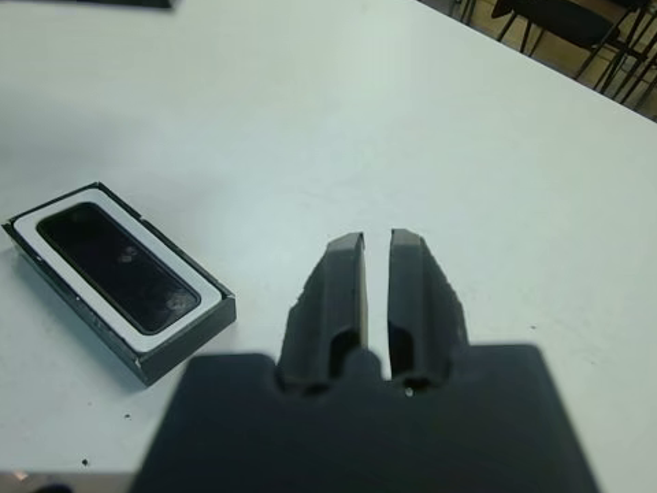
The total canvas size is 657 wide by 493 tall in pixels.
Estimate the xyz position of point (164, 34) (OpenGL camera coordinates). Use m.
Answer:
(-0.156, 0.203, -0.415)

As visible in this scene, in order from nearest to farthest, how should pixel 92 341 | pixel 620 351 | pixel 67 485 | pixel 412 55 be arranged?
pixel 67 485, pixel 92 341, pixel 620 351, pixel 412 55

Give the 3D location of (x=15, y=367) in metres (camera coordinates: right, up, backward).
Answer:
(-0.133, -0.052, -0.186)

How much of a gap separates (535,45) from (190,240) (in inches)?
112.80

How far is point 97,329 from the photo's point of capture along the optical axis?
193 millimetres

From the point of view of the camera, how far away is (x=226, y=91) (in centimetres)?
36.4

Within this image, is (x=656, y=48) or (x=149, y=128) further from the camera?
(x=656, y=48)

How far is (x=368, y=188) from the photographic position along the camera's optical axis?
11.95 inches

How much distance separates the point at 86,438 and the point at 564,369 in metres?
0.236

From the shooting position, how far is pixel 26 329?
0.651 ft

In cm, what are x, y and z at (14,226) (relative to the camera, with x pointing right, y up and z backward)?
(-14.9, 0.9, -21.0)

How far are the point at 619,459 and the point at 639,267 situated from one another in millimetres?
165

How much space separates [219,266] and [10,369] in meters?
0.099

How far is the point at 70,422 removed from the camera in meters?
0.174

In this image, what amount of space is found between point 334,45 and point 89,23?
0.236m

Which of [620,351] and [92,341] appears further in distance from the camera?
[620,351]

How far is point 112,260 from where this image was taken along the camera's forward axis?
0.205 m

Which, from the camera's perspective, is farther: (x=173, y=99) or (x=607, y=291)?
(x=173, y=99)

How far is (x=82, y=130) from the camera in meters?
0.298

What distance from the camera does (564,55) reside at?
2382 mm

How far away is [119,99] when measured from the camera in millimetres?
331

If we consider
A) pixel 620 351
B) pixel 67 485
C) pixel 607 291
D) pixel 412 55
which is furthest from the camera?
pixel 412 55

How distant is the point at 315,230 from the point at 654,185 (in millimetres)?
351
